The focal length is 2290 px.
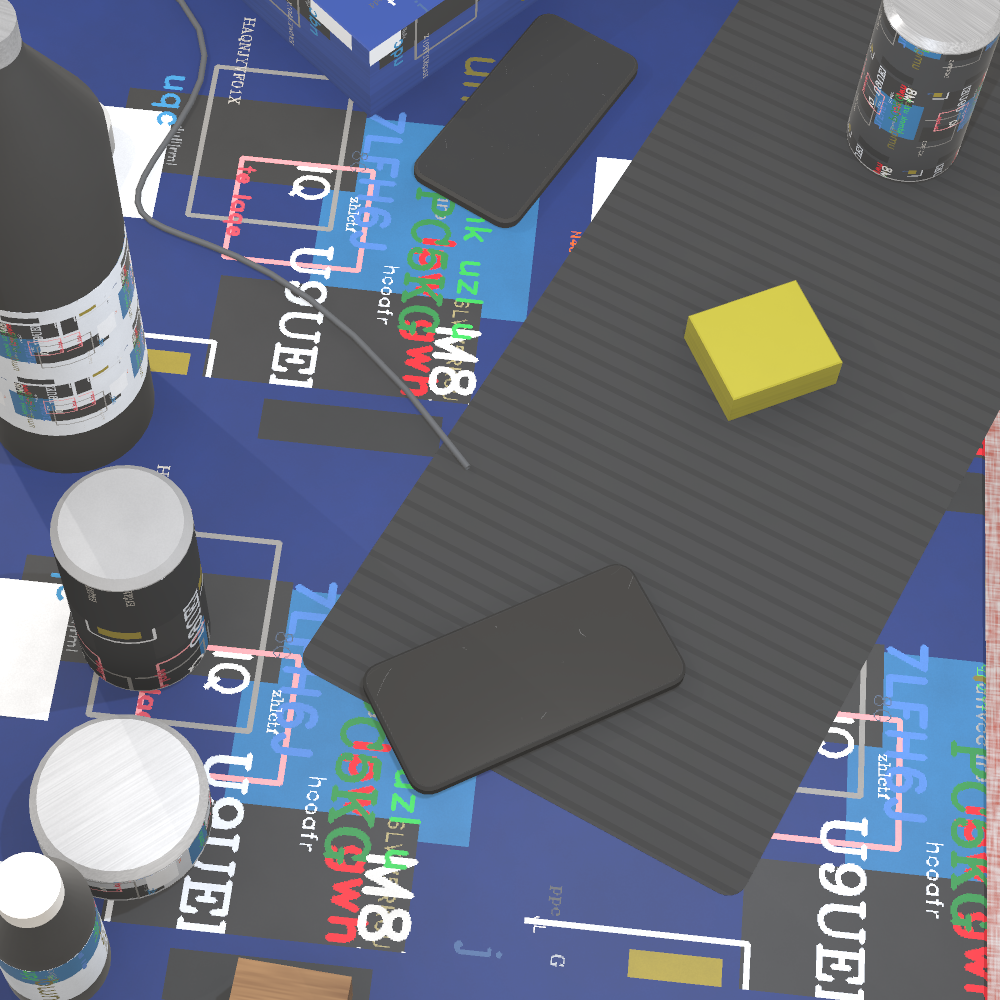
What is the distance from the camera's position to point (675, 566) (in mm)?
1196

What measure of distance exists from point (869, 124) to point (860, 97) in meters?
0.016

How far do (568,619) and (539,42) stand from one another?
37.5 cm

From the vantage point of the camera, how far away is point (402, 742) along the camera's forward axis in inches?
44.66

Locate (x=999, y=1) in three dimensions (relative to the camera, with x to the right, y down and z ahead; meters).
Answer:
(0.268, -0.267, 1.229)

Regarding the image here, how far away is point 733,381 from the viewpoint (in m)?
1.224

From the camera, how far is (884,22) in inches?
48.49

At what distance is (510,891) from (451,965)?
0.047 m

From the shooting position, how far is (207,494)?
3.956ft

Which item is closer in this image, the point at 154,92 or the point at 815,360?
the point at 815,360

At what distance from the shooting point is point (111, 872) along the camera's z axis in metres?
1.070

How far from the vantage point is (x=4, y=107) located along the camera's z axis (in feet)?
3.204

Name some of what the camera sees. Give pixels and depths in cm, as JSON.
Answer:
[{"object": "box", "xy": [762, 350], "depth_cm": 123.4}]

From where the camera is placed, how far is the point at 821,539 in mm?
1208

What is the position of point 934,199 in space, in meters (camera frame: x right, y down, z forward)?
(0.249, -0.173, 1.316)

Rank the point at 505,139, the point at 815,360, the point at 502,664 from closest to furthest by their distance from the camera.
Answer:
the point at 502,664 → the point at 815,360 → the point at 505,139

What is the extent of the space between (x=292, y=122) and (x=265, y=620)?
318mm
